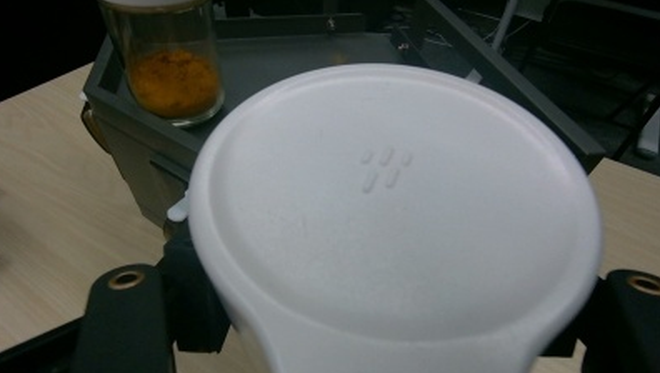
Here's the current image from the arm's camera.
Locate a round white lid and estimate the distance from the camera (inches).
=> <394, 225>, 2.8 inches
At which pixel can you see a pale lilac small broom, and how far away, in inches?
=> I can't tell, because I don't see any pale lilac small broom.
